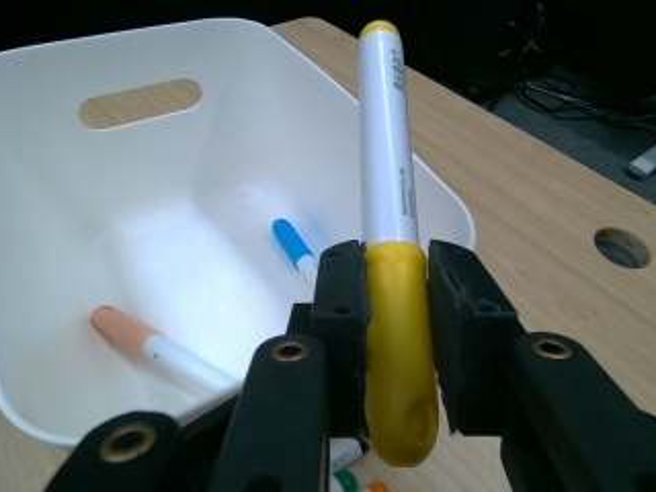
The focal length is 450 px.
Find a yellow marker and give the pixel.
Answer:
[388, 206]

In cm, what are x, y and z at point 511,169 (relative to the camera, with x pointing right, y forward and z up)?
(18.8, 44.4, 7.9)

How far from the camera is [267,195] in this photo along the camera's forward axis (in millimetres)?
385

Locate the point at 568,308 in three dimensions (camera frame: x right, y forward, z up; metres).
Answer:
(0.187, 0.333, -0.049)

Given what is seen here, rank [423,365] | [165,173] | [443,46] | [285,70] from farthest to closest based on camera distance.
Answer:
[443,46] > [165,173] > [285,70] > [423,365]

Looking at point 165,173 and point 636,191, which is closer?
point 165,173

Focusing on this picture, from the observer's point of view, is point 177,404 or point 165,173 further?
point 165,173

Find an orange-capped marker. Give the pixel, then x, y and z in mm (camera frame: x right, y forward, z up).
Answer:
(144,343), at (-114, 286, -61)

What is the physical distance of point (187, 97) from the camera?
50.4 cm

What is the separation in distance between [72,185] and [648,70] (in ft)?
5.746

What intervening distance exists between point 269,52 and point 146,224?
0.168m

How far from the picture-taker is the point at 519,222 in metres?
0.394

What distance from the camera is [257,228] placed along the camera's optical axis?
14.56 inches

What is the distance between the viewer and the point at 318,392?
0.201 feet

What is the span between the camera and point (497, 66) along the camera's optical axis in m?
1.606

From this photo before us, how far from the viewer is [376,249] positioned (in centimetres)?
10.8

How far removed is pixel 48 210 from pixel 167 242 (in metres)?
0.083

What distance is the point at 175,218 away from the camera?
0.375m
